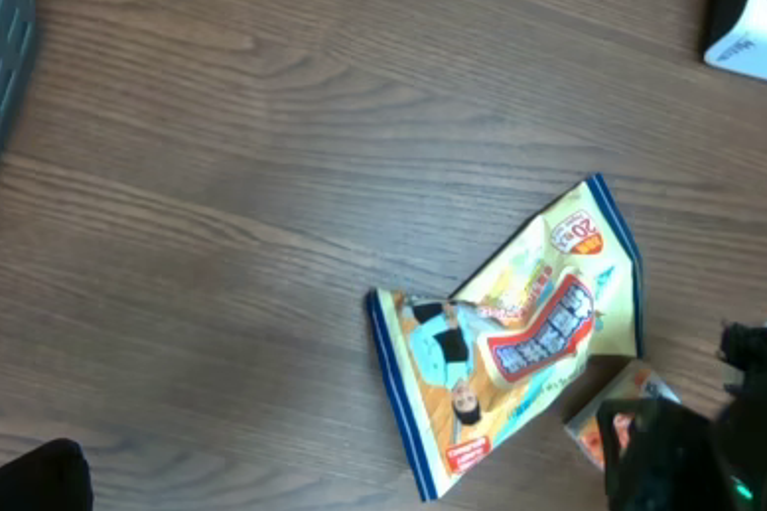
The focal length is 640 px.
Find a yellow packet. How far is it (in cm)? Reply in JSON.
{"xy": [486, 350], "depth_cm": 42.0}
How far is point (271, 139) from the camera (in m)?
0.447
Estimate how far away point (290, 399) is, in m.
0.443
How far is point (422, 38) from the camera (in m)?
0.468
